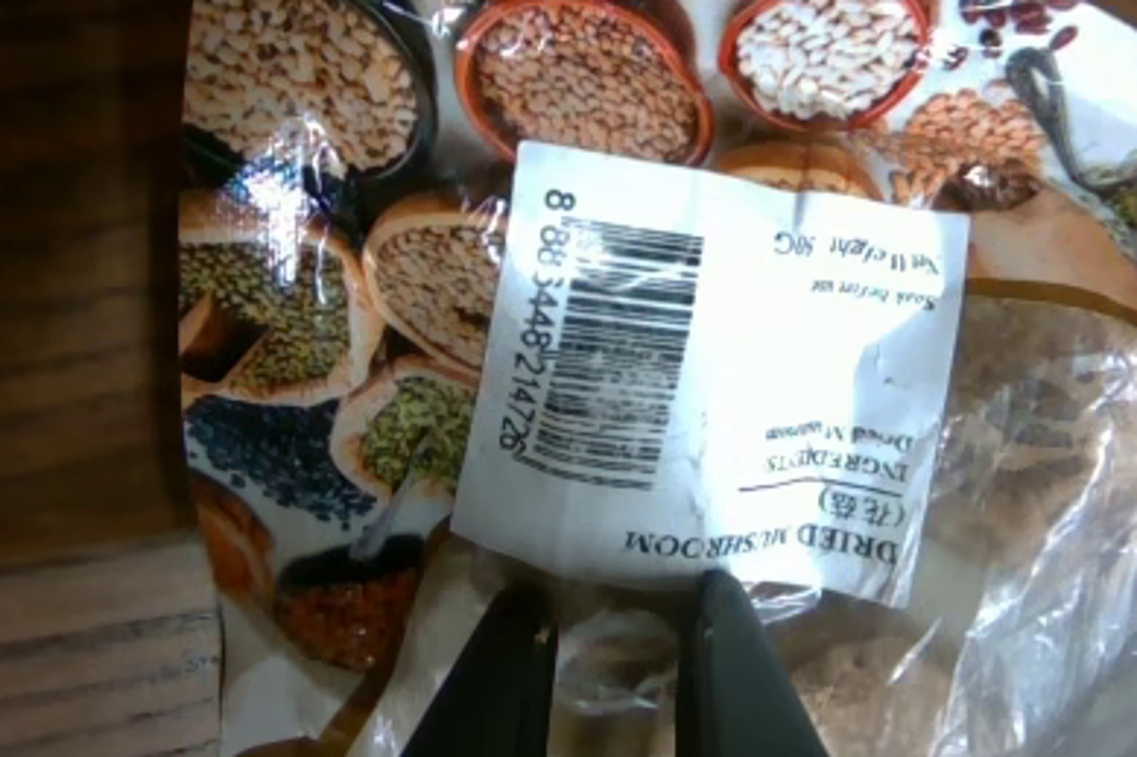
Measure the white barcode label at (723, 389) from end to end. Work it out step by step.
True span ≈ 4.4 cm
Edge pixels: (489, 348), (936, 427)
Span in pixels = √((936 - 489)² + (427 - 348)²) = 454 px
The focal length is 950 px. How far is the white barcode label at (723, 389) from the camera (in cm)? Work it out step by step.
Depth = focal length · true span / span in pixels = 950 · 4.4 / 454 = 9.2 cm
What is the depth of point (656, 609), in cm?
8.7
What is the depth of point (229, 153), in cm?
7.9
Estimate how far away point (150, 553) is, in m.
0.094
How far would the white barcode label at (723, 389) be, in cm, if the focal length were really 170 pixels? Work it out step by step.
Depth = focal length · true span / span in pixels = 170 · 4.4 / 454 = 1.6 cm
